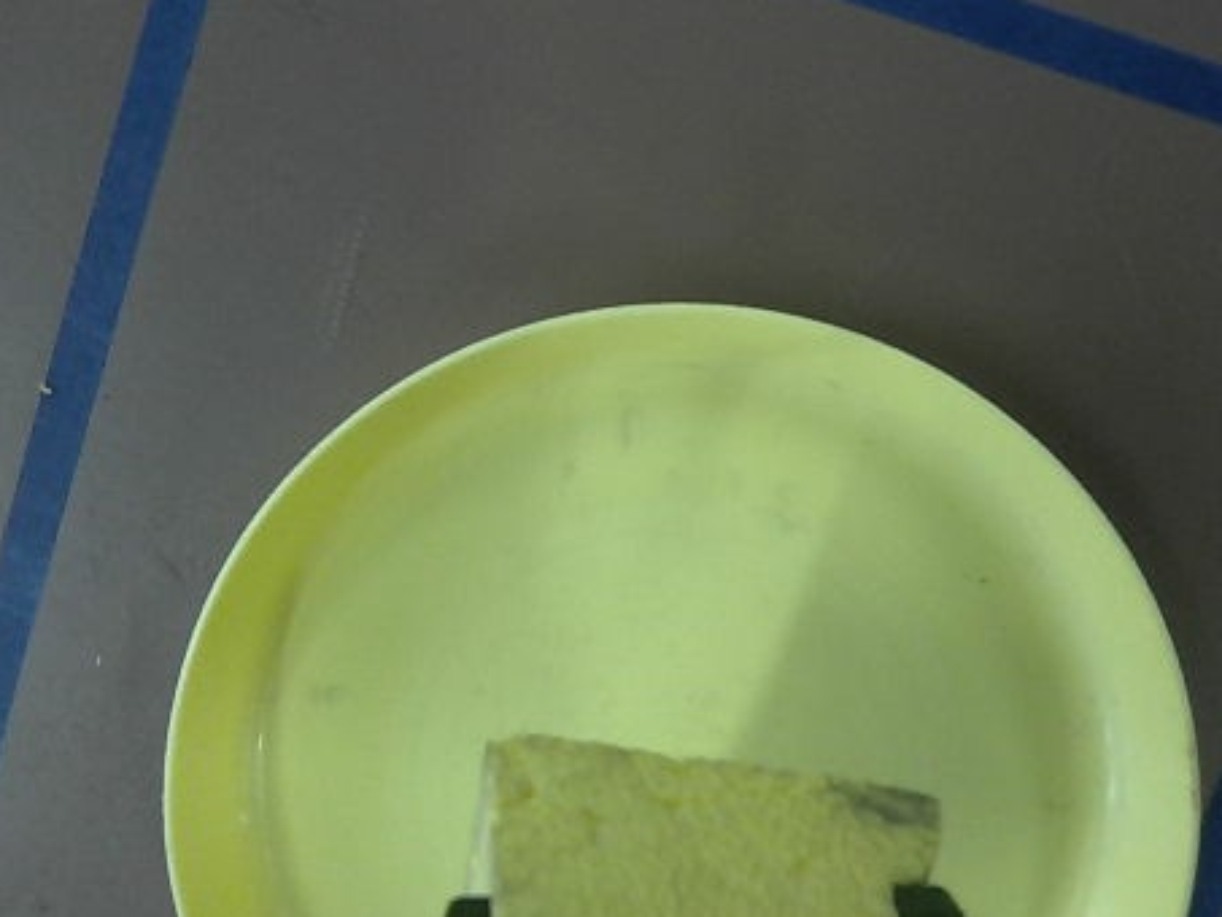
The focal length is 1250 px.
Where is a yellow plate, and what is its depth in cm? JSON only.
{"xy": [700, 529], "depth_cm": 23.2}
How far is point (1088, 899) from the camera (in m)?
0.232
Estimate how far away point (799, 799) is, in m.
0.163
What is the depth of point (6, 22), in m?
0.228
